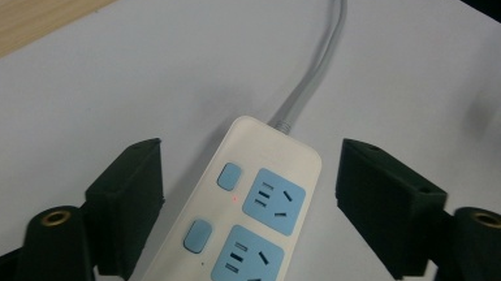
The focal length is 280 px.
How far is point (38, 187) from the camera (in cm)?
18.6
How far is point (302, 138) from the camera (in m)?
0.242
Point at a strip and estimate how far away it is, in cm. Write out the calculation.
Location: (249, 223)
Opposite edges: (186, 201), (289, 258)
Apparent size = √((289 − 186)² + (258 − 201)²) = 118 px
True size ≈ 6.9 cm
Distance = focal length × true size ÷ apparent size = 280 × 6.9 ÷ 118 = 16.4 cm
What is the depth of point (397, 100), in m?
0.284
